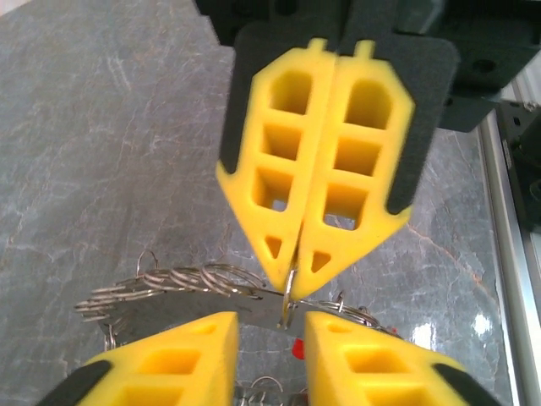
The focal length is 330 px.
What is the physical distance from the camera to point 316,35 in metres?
0.078

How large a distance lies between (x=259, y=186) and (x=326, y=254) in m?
0.025

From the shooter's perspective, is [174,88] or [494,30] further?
[174,88]

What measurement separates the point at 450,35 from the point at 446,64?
0.032m

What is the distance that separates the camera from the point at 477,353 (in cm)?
22.8

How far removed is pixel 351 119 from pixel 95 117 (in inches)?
14.28

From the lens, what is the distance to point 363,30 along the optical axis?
0.246ft

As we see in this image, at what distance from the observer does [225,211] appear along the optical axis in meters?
0.295

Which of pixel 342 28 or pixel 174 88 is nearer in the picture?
pixel 342 28

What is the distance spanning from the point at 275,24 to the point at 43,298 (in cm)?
25.5

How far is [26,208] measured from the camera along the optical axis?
0.289 metres

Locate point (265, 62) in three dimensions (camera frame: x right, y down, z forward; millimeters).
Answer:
(0, -35, 82)

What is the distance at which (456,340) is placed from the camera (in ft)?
0.762

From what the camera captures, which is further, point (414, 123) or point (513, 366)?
point (513, 366)

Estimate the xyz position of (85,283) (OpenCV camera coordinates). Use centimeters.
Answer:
(-13.6, 6.0, 24.8)

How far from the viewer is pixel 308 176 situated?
0.082m

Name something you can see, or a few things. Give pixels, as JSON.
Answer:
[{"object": "flat keyring", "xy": [169, 300]}]

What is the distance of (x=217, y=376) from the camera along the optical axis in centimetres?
6.5
